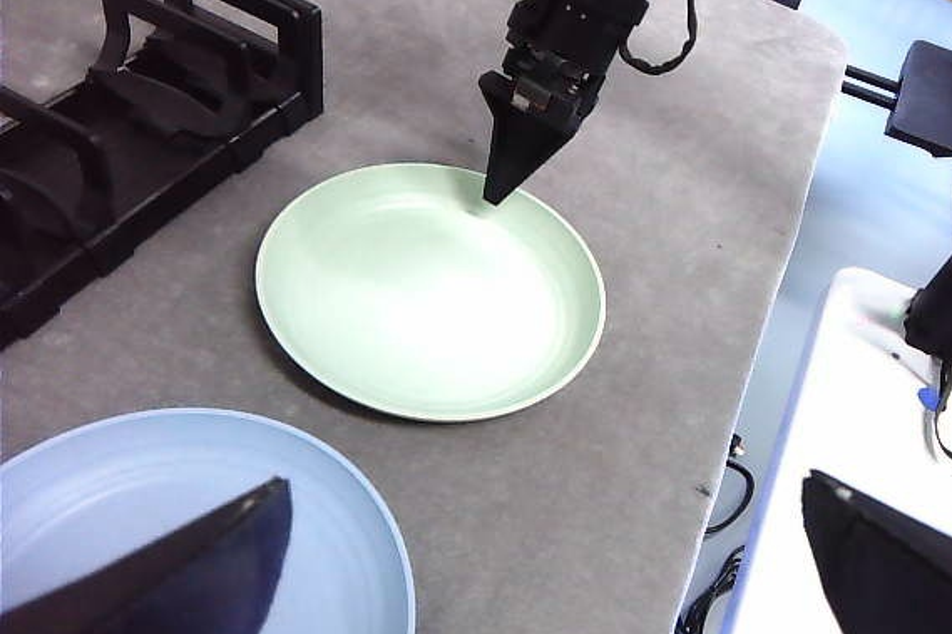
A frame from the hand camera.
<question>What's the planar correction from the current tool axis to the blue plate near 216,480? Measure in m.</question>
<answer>0.155 meters to the left, 0.112 meters down</answer>
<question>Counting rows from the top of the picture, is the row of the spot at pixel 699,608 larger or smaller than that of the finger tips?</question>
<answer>Larger</answer>
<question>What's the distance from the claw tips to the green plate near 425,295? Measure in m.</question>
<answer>Roughly 0.351 meters</answer>
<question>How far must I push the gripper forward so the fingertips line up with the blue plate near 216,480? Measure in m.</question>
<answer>Roughly 0.205 meters</answer>
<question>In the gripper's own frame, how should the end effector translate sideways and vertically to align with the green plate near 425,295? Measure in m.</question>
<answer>0.075 meters to the left, 0.062 meters down</answer>
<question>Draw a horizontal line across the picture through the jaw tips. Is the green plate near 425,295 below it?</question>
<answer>No</answer>
